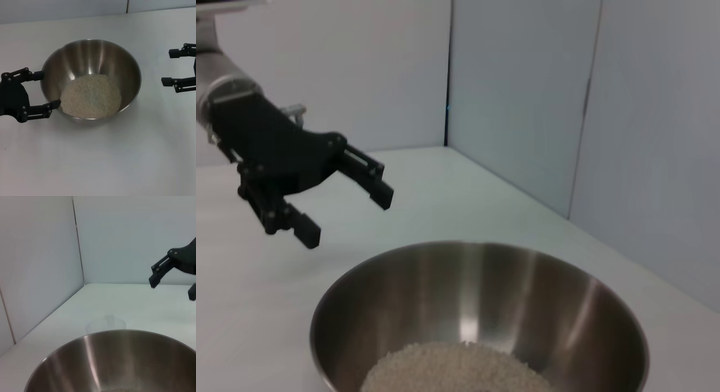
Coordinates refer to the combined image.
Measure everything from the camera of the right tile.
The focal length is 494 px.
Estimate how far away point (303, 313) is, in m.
0.475
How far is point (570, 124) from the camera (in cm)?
66.9
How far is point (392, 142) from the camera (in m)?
0.950
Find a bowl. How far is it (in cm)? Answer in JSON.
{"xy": [565, 320], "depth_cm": 39.5}
